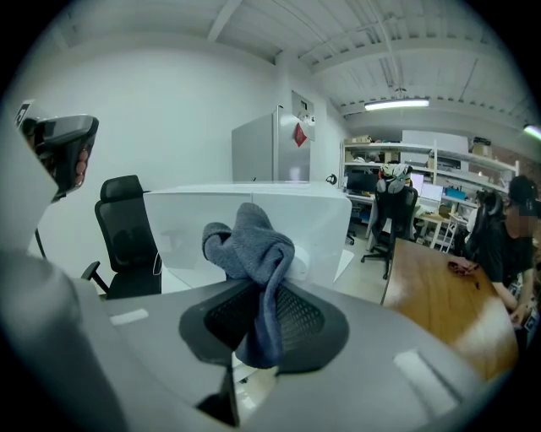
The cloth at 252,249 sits 100 mm from the camera.
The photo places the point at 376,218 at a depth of 1342 mm.
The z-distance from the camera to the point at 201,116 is 921 mm.
